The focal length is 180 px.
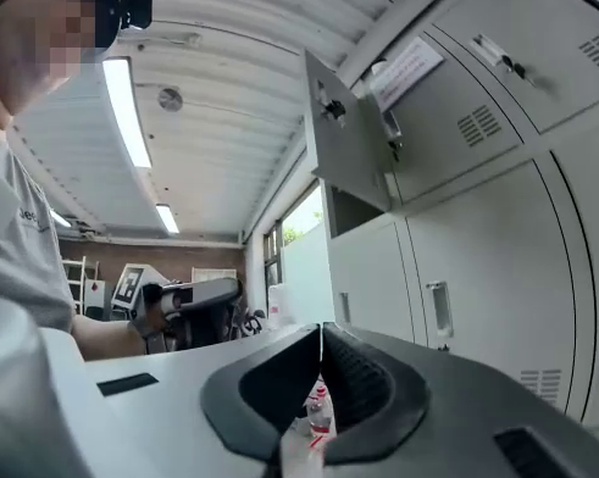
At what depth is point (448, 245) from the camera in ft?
0.887

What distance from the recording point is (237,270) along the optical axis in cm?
465.3

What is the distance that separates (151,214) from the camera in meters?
3.267

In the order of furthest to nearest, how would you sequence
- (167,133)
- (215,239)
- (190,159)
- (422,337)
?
(215,239), (190,159), (167,133), (422,337)

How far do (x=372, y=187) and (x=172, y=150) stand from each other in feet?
8.297

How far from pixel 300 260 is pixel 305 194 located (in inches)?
37.28

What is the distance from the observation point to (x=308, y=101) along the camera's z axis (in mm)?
285

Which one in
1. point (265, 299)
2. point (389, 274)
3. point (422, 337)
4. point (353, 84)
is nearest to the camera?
point (422, 337)

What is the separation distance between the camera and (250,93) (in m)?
1.398

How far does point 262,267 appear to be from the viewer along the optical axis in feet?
13.500

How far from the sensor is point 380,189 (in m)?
0.376

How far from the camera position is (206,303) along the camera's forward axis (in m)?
0.215

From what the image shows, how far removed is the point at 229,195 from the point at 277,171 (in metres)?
1.184

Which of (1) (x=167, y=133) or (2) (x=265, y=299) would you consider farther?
(2) (x=265, y=299)

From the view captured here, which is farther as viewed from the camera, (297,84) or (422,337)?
(297,84)

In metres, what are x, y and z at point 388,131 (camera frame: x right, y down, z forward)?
(0.223, -0.279, 0.396)

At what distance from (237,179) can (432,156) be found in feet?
9.208

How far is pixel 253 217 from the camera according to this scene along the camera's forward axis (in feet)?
12.490

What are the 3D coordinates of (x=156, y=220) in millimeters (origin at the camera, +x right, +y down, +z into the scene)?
(-3130, -388, 3574)

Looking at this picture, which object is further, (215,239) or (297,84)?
(215,239)

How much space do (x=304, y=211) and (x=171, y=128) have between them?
1984 millimetres

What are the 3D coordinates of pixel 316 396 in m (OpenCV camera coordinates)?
(0.091, 1.117, 1.076)

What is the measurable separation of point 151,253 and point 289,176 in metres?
4.138
